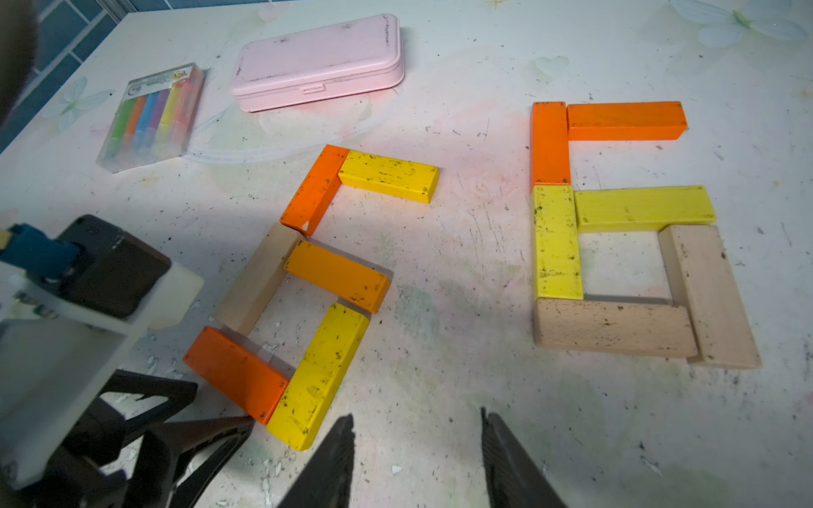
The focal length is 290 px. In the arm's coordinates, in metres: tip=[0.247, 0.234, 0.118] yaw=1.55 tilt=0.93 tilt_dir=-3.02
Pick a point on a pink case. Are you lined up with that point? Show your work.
Pink case: at (316, 56)
Going straight down, the gripper lands at: (441, 420)
Gap right in the image ≈ -0.123 m
Gap up in the image ≈ 0.337 m
Image right, in the arm's axes = (cos(yaw), sin(yaw)) = (cos(1.55), sin(1.55)) = (0.021, 1.000)
Image up, in the arm's axes = (-sin(yaw), cos(yaw)) = (-1.000, 0.021)
Move = gap right · image right + gap up · image up = -0.123 · (0.021, 1.000) + 0.337 · (-1.000, 0.021) = (-0.340, -0.116) m
Goal = tip + move = (0.247, 0.234) + (-0.340, -0.116) = (-0.093, 0.118) m
Length of the move = √((-0.340)² + (-0.116)²) = 0.359 m
Lined up (within 0.02 m)? 0.359 ≥ 0.02, so no
